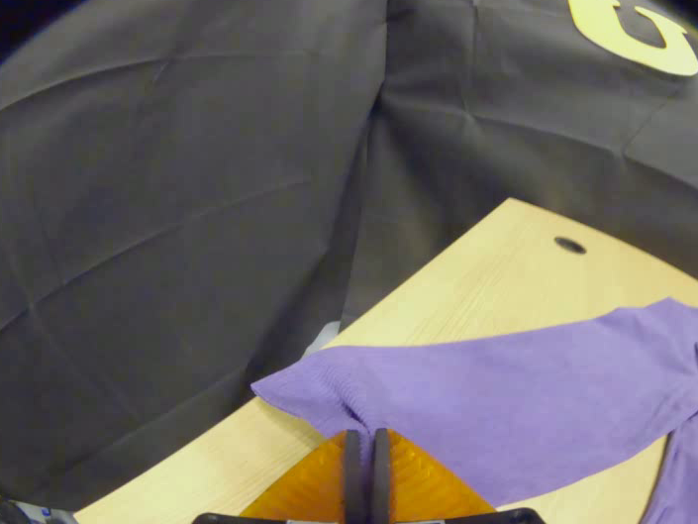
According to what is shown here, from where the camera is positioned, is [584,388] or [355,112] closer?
[584,388]

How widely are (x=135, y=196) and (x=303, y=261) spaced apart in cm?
50.1

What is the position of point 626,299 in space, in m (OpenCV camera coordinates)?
(0.369, 0.041, 0.301)

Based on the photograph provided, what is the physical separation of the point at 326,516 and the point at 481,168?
0.814 m

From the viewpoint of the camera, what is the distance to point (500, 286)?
0.328 m

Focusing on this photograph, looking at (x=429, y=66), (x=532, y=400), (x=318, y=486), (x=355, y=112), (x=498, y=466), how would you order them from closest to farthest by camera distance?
(x=318, y=486) → (x=498, y=466) → (x=532, y=400) → (x=429, y=66) → (x=355, y=112)

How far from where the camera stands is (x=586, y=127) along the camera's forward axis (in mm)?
475

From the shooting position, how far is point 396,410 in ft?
0.583

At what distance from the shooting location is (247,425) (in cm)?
17.6

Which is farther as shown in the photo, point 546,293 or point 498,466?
point 546,293

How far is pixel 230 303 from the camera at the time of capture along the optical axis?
741 mm

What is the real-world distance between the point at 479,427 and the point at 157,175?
2.197 ft

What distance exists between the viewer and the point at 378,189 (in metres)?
0.975

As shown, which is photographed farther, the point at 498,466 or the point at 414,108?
the point at 414,108

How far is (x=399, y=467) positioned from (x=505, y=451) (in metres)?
0.102

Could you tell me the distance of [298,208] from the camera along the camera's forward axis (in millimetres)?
810

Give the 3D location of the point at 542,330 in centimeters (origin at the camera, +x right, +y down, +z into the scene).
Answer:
(17.8, 6.6, 24.6)

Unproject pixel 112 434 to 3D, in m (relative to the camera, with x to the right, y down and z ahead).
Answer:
(-0.608, 0.452, 0.508)

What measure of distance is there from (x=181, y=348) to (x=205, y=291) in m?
0.169

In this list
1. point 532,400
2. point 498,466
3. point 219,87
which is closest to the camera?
point 498,466

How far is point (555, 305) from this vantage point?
0.295m

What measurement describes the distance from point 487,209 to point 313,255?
1.642 feet

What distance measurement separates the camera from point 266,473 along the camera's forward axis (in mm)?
143
